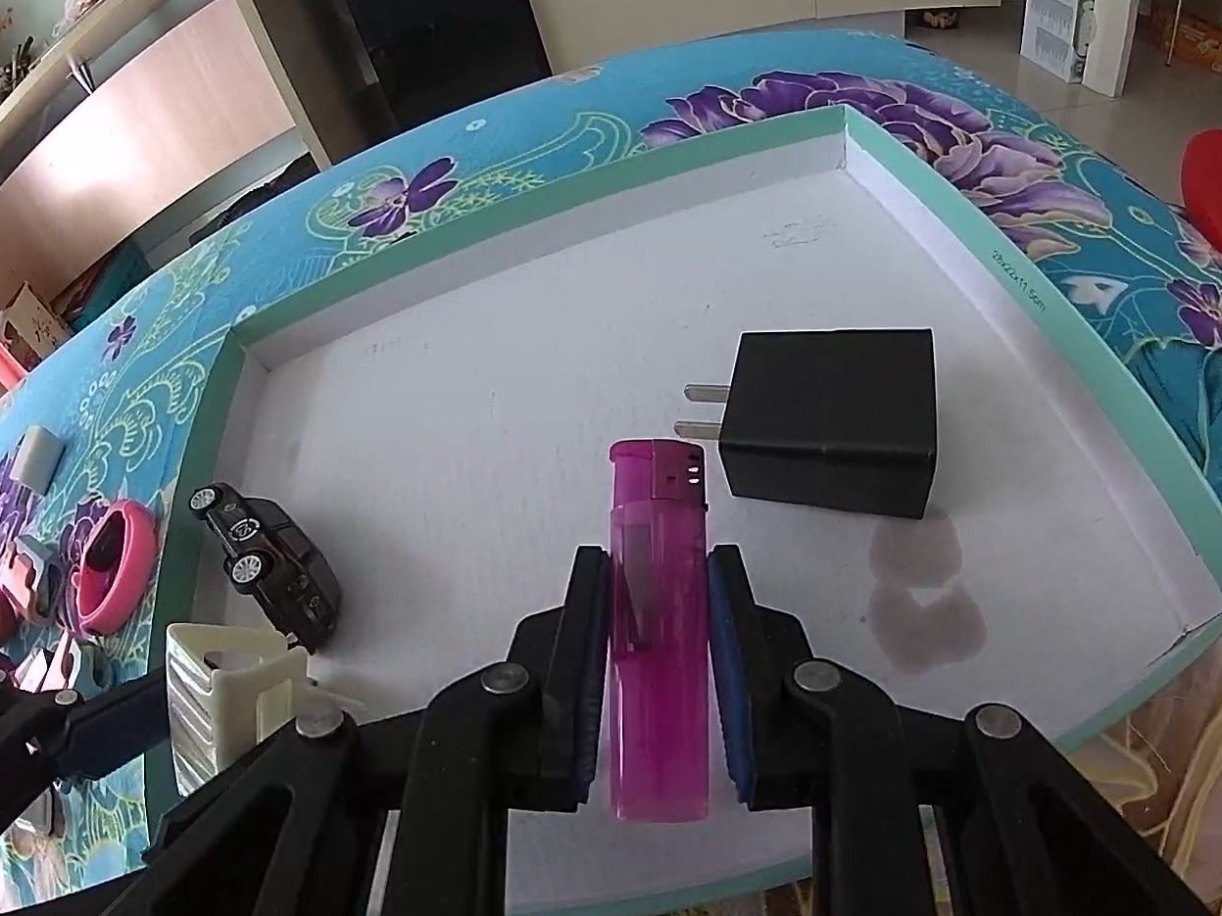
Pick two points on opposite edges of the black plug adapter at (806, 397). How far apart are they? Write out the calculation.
Real size ≈ 4.3 cm
Endpoints: (806, 332), (806, 504)
Size in pixels = 504 − 332 = 172 px
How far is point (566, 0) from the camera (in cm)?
100.4
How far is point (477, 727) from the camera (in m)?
0.07
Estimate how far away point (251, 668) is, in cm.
10.1
